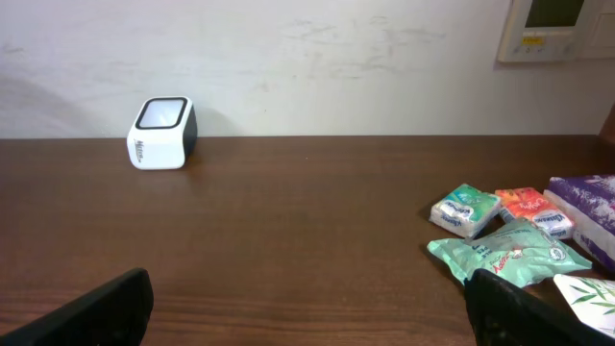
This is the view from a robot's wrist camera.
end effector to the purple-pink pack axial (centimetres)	22
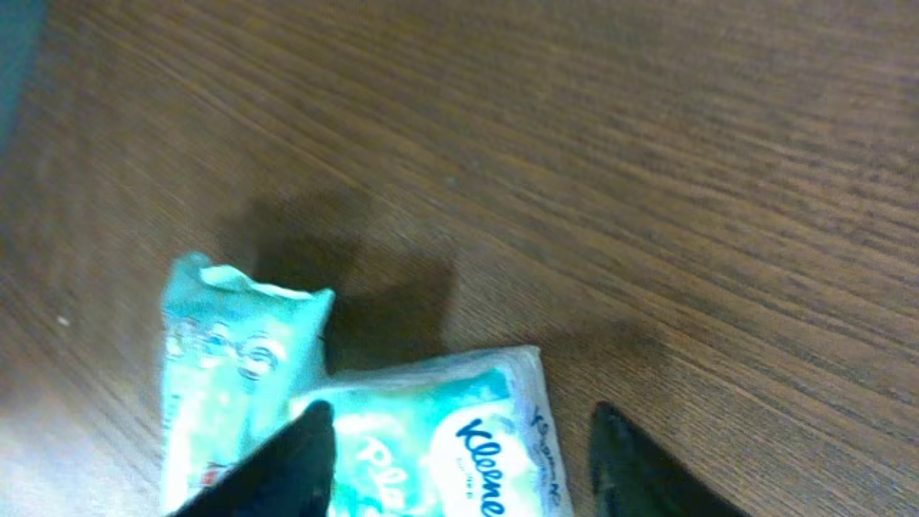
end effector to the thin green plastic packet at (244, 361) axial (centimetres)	4
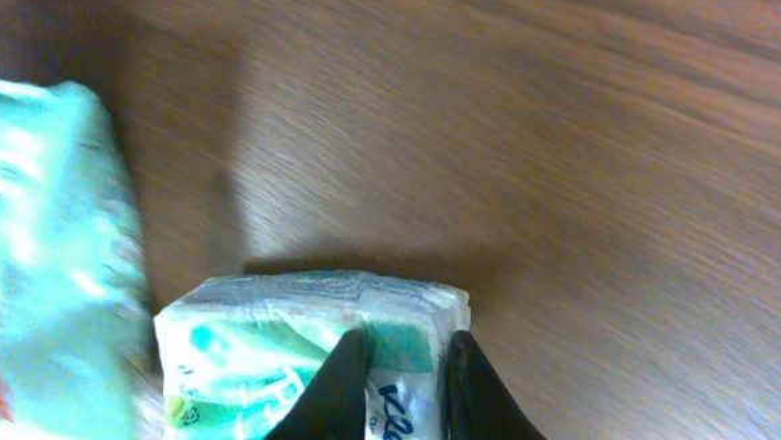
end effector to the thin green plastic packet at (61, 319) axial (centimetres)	2
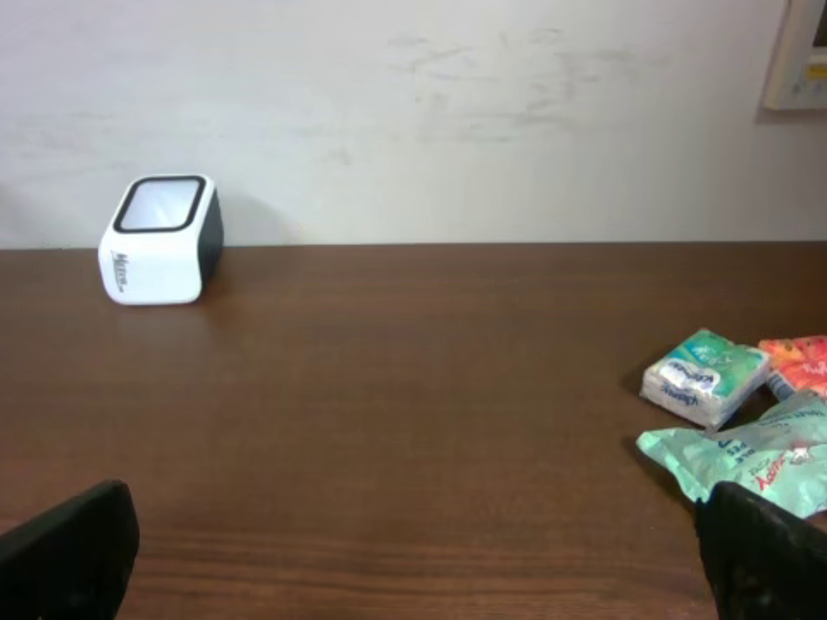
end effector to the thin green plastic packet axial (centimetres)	16
